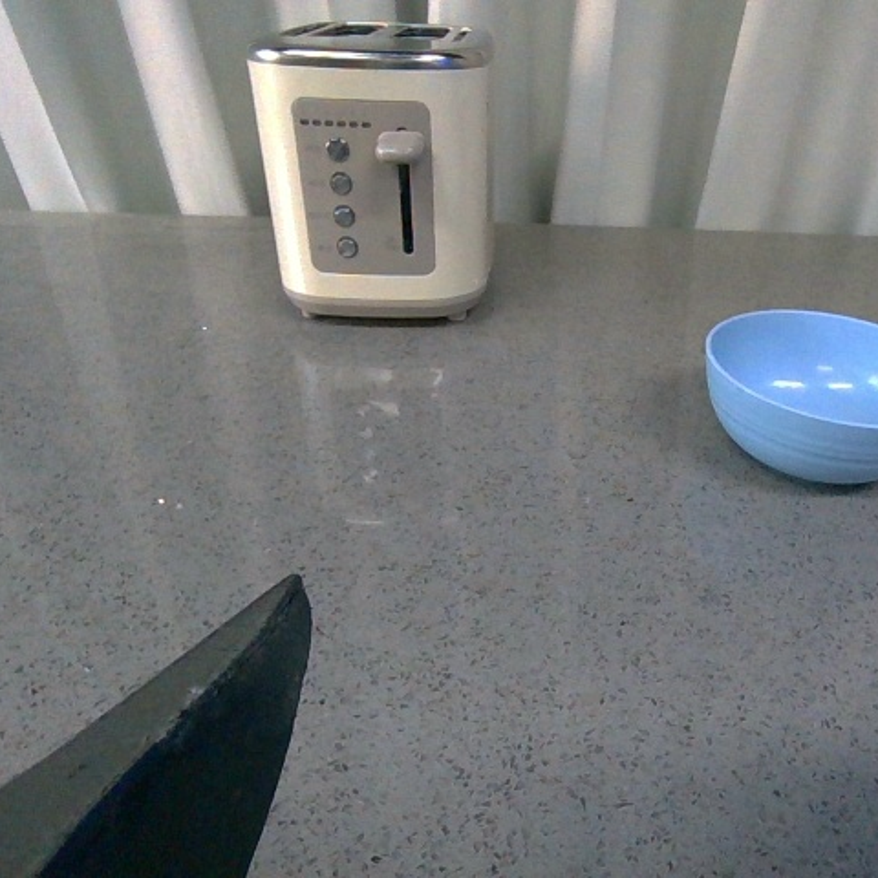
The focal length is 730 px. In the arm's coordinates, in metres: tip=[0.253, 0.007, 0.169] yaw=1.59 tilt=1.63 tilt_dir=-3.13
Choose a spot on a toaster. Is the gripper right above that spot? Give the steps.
Toaster: at (377, 165)
Spot straight below the gripper: below the image
Offset right in the image ≈ -0.110 m
Offset up in the image ≈ 0.413 m
Image right, in the arm's axes = (cos(yaw), sin(yaw)) = (cos(1.59), sin(1.59)) = (-0.019, 1.000)
Image up, in the arm's axes = (-sin(yaw), cos(yaw)) = (-1.000, -0.019)
Move = offset right · image right + offset up · image up = -0.110 · (-0.019, 1.000) + 0.413 · (-1.000, -0.019) = (-0.411, -0.118) m
Goal = tip + move = (0.253, 0.007) + (-0.411, -0.118) = (-0.158, -0.111) m
Distance to move = √((-0.411)² + (-0.118)²) = 0.428 m
Lined up (within 0.02 m)? 0.428 ≥ 0.02, so no
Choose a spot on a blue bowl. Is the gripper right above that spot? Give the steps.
Blue bowl: at (836, 390)
Spot straight below the gripper: below the image
Offset right in the image ≈ 0.176 m
Offset up in the image ≈ 0.329 m
Image right, in the arm's axes = (cos(yaw), sin(yaw)) = (cos(1.59), sin(1.59)) = (-0.019, 1.000)
Image up, in the arm's axes = (-sin(yaw), cos(yaw)) = (-1.000, -0.019)
Move = offset right · image right + offset up · image up = 0.176 · (-0.019, 1.000) + 0.329 · (-1.000, -0.019) = (-0.332, 0.170) m
Goal = tip + move = (0.253, 0.007) + (-0.332, 0.170) = (-0.079, 0.177) m
Distance to move = √((-0.332)² + 0.170²) = 0.373 m
Lined up (within 0.02 m)? 0.373 ≥ 0.02, so no
